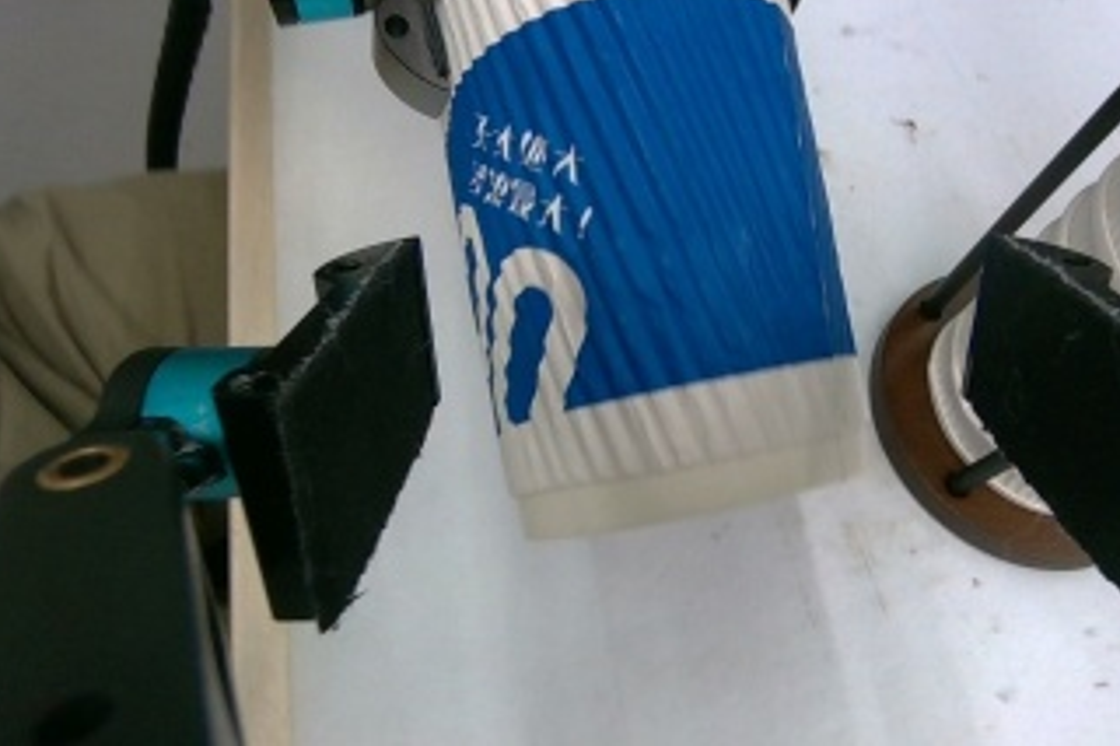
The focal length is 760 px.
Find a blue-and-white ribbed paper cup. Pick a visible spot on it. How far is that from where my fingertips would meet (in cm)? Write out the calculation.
Where the fingertips would meet: pixel (700, 382), depth ~ 11.2 cm
Blue-and-white ribbed paper cup: pixel (659, 299), depth ~ 9.7 cm
Ahead = object depth - fingertip depth = 9.7 - 11.2 = -1.5 cm
Right of the fingertips ~ -0.6 cm
Down from the fingertips ~ -1.2 cm
Distance = sqrt(ahead**2 + right**2 + down**2) = sqrt((-1.5)**2 + (-0.6)**2 + (-1.2)**2) = 2.0 cm
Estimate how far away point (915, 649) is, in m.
0.222
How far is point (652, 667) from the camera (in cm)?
20.8
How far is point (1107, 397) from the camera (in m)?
0.078
